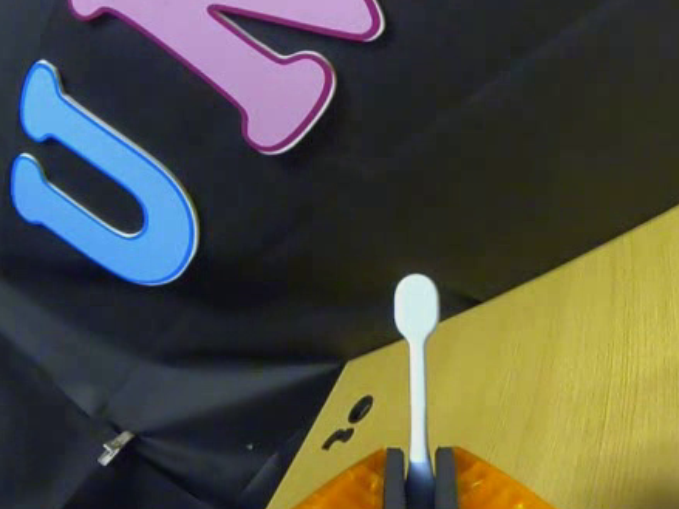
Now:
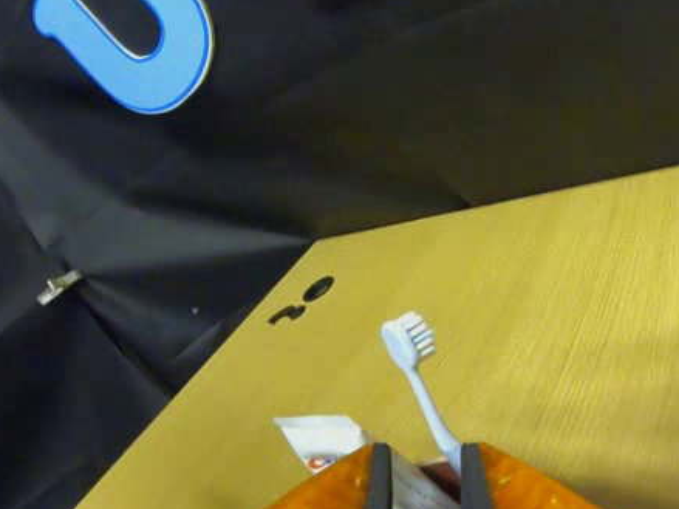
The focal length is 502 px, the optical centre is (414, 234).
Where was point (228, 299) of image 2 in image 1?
[277, 431]
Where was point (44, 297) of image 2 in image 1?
[104, 459]
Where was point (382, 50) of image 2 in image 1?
[352, 185]
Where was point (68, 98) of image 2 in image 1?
[72, 277]
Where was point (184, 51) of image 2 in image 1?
[171, 225]
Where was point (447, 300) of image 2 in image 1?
[482, 397]
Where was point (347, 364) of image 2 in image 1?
hidden
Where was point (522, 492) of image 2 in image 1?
on the gripper
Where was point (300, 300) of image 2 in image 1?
[347, 423]
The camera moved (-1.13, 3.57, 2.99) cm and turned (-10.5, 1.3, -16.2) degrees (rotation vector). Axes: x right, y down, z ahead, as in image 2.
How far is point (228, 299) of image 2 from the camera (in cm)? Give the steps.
In image 1: (277, 431)
Lens distortion: too large to triangulate
Depth by eye ≈ 90.4 cm
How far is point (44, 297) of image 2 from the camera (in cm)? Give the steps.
In image 1: (104, 459)
Lens distortion: too large to triangulate
Depth by eye ≈ 83.9 cm
